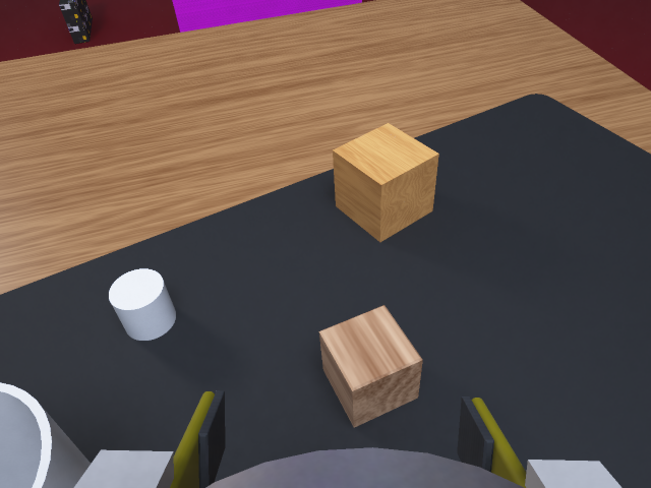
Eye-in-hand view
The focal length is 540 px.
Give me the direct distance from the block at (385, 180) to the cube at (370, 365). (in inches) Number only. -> 5.1
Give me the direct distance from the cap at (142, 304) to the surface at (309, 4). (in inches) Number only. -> 89.4
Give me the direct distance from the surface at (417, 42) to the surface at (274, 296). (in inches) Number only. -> 15.2
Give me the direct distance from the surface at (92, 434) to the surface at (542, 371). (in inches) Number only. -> 9.7
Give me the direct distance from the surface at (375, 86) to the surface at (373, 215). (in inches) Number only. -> 8.6
